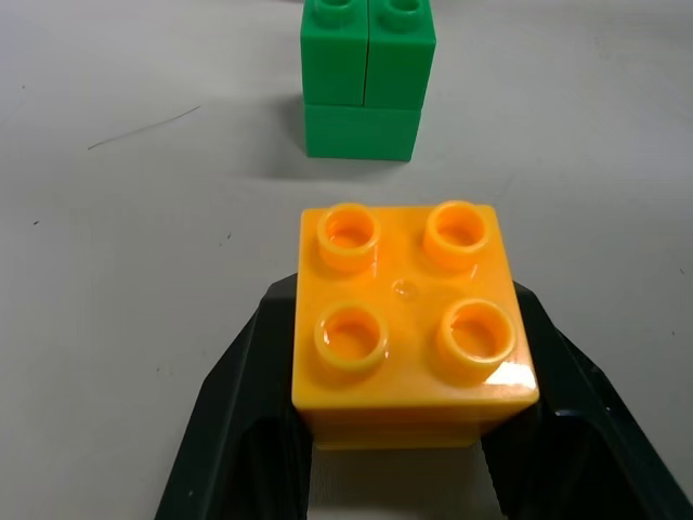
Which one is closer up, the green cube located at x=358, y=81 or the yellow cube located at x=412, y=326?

yellow cube

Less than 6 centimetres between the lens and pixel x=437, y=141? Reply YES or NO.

NO

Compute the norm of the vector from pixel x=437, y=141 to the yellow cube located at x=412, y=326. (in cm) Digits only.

8.5

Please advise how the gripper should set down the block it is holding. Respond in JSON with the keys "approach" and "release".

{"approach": "Lower the block slowly, keeping it level, onto a clear area of the surface.", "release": "Open the fingers gently once the block rests flat, then withdraw without tipping it."}

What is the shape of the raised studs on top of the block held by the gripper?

Round, hollow cylinders

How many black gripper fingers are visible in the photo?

There are two black gripper fingers visible.

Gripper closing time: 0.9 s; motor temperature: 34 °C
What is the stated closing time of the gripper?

The stated closing time of the gripper is 0.9 s.

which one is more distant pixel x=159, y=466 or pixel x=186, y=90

pixel x=186, y=90

